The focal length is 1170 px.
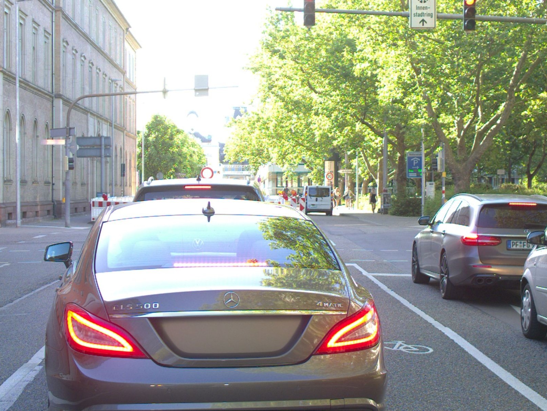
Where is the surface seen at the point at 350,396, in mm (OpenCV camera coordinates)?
(375, 923, 5718)

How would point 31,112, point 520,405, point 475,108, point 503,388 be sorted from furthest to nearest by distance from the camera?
point 475,108
point 31,112
point 503,388
point 520,405

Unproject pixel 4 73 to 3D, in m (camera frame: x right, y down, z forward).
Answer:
(-10.14, -4.93, 44.05)

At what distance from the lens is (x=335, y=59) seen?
66.0 m

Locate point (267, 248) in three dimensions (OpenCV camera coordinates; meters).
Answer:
(-0.03, 0.24, 6.52)

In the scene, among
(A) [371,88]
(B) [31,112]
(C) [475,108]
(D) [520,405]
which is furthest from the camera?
(A) [371,88]

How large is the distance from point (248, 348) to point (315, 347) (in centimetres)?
34

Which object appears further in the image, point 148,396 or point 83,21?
point 83,21

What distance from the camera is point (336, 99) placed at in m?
70.0

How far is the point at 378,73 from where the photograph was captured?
65.3m

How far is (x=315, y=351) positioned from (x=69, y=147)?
51.9m

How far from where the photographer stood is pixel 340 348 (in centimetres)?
584

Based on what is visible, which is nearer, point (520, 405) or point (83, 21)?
point (520, 405)

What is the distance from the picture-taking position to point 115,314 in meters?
5.57

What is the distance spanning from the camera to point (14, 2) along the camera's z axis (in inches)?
1769

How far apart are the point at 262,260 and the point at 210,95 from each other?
1634 inches

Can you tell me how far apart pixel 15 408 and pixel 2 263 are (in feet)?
54.7

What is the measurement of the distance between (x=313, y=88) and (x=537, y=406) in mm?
65390

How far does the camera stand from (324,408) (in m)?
5.77

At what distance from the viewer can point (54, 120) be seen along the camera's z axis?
53.8 metres

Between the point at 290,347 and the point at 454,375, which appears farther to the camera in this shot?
the point at 454,375

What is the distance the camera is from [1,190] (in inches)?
1738

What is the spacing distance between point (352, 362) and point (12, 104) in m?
40.1
